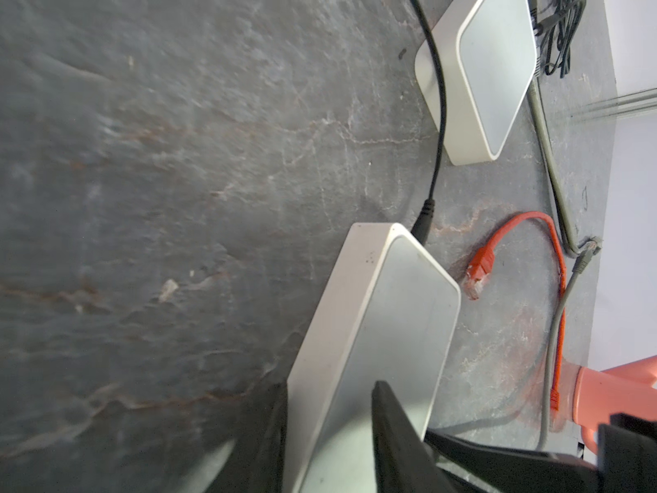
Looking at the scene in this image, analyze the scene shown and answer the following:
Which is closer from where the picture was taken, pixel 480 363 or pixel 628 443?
pixel 628 443

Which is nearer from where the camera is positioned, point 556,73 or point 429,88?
point 429,88

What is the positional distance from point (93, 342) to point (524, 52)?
25.4 centimetres

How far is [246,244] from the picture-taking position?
0.092m

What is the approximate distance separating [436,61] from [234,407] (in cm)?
16.3

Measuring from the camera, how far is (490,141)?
0.154m

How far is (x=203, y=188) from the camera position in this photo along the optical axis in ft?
0.270

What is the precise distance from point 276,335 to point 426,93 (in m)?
0.135

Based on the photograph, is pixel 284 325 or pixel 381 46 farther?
pixel 381 46

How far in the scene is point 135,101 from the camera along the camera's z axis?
0.230 feet

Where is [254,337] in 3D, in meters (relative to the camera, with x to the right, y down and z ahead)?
(-0.026, 0.029, 0.095)

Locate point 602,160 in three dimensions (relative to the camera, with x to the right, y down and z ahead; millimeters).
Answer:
(511, -151, 524)

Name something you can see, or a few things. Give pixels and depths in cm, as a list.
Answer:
- switch [387,320]: 10.3 cm

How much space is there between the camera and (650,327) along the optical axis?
54.3 cm

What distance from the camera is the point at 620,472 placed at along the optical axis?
0.332 ft

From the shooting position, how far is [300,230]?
0.105 metres

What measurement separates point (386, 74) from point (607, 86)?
655 millimetres

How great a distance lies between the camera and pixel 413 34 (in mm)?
140
